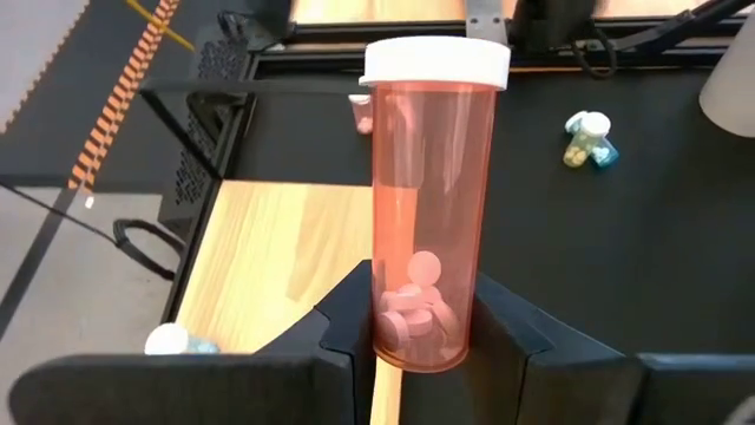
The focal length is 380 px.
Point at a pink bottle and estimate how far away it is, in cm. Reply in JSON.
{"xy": [437, 77], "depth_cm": 6.3}
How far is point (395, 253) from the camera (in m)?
0.075
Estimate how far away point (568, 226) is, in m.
0.390
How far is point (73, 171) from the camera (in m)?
1.572
